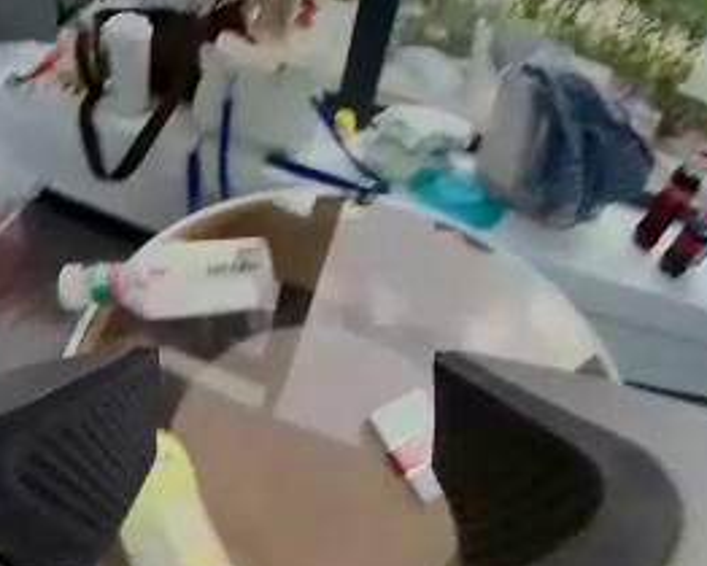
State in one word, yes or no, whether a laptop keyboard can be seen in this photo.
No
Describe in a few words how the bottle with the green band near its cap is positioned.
Lying on its side
depth of the point at [52, 117]
Report lengths in cm. Answer in JSON.
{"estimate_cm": 68.8}
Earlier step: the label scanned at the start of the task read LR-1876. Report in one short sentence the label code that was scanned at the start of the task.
The label code scanned at the start was LR-1876.
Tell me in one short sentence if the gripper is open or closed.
The gripper is open.
